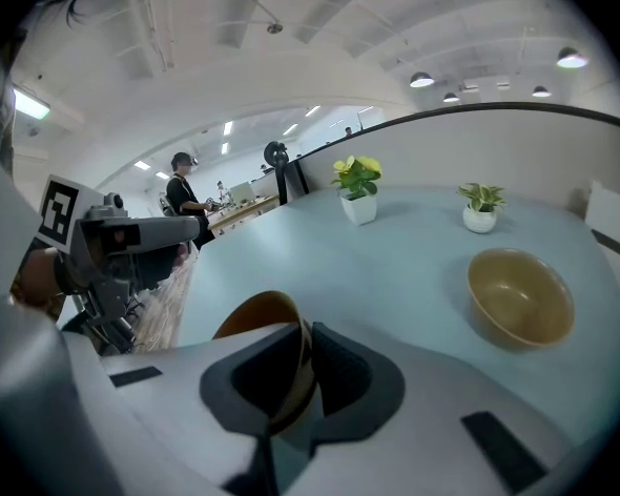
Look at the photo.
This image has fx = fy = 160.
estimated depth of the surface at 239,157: 4.47 m
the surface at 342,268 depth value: 0.26 m
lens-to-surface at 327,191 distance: 0.85 m
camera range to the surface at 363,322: 0.17 m
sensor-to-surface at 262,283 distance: 0.29 m
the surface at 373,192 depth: 0.32 m
